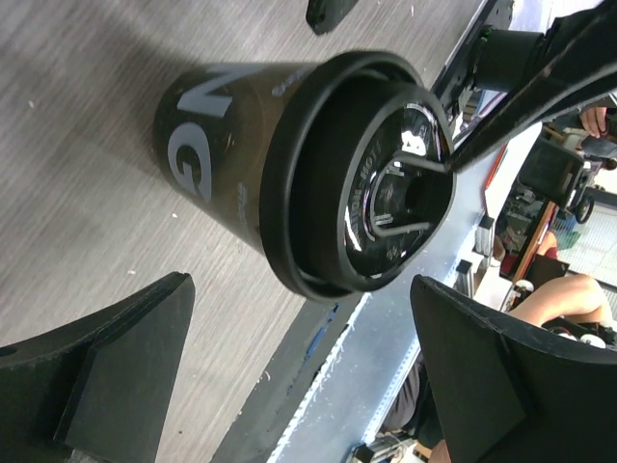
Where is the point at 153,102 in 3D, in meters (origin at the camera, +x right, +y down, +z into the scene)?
(-0.068, -0.057, 0.164)

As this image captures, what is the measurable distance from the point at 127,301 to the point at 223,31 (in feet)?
0.44

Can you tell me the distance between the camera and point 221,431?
12.05 inches

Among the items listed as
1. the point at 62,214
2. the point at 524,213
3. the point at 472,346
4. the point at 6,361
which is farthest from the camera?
the point at 524,213

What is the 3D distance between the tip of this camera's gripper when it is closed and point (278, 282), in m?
0.14

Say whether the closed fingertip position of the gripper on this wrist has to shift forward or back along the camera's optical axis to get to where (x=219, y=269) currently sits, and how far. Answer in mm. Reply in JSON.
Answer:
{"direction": "forward", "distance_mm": 86}

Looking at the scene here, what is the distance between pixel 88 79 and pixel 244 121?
0.230 feet

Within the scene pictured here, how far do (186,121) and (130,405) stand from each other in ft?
0.31

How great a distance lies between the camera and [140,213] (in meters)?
0.18

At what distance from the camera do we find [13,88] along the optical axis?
125 mm

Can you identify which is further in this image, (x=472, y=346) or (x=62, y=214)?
(x=62, y=214)

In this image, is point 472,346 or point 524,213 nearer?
point 472,346

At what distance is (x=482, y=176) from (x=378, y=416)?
0.49 meters

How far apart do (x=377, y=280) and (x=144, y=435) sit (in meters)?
0.09

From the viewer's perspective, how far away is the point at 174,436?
261 millimetres

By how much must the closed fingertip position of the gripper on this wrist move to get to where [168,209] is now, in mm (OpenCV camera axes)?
(-68, -30, 40)

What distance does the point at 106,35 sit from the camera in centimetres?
14.0

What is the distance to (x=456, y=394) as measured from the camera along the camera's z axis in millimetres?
105

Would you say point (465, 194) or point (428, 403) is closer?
point (465, 194)

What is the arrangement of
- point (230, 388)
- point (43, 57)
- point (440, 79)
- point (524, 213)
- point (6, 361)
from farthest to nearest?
point (524, 213)
point (440, 79)
point (230, 388)
point (43, 57)
point (6, 361)

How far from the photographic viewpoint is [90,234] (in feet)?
0.53

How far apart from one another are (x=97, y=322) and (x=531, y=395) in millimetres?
96

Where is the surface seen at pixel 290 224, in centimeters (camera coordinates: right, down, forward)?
(-0.6, -0.3, 11.2)

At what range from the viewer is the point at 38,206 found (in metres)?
0.14

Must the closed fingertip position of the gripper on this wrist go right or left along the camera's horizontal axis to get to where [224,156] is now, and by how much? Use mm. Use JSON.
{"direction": "left", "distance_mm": 25}

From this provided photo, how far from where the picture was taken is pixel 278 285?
293 millimetres

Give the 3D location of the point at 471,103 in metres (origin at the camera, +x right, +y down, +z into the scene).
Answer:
(0.207, -0.166, 0.479)
